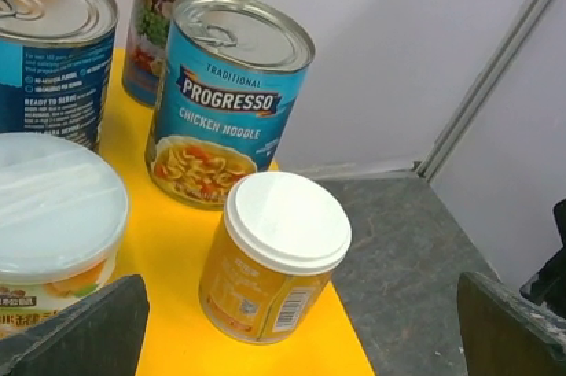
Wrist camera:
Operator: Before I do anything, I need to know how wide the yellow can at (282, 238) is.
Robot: 5.9 cm
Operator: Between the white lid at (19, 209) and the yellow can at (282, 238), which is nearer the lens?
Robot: The white lid
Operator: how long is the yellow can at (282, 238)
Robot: 9.3 cm
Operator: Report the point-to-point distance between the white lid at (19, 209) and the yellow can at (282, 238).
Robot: 11.2 cm
